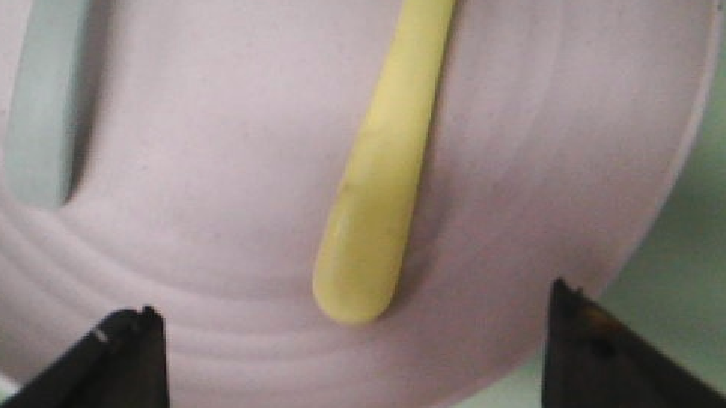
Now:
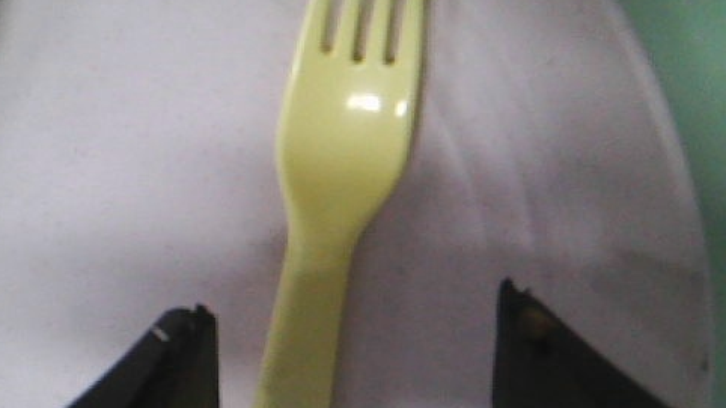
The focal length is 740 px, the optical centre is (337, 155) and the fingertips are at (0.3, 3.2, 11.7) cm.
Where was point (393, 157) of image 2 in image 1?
out of view
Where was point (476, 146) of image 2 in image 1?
out of view
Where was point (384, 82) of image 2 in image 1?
out of view
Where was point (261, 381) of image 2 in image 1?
[394, 39]
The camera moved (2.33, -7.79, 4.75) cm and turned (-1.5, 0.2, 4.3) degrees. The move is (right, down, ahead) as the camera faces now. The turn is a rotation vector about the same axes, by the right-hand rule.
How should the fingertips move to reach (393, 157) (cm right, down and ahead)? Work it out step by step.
Match in image 1: out of view, so can't triangulate
Estimated depth ~ 14.1 cm
Right of the camera = (x - centre x) * depth / focal length = (393 - 337) * 14.1 / 740 = 1.1 cm
Down from the camera = (y - centre y) * depth / focal length = (157 - 155) * 14.1 / 740 = 0.0 cm
From the fingertips = (right, down, depth) - fingertips = (1.1, 0.0, 14.1) - (0.3, 3.2, 11.7) = (0.8, -3.2, 2.4) cm
If I closed now, would that point be between the fingertips? no
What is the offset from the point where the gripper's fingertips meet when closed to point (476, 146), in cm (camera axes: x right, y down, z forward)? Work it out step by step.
Match in image 1: out of view, so can't triangulate
Estimated depth ~ 14.3 cm
Right of the camera = (x - centre x) * depth / focal length = (476 - 337) * 14.3 / 740 = 2.7 cm
Down from the camera = (y - centre y) * depth / focal length = (146 - 155) * 14.3 / 740 = -0.2 cm
From the fingertips = (right, down, depth) - fingertips = (2.7, -0.2, 14.3) - (0.3, 3.2, 11.7) = (2.4, -3.4, 2.6) cm
If I closed now, would that point be between the fingertips? no
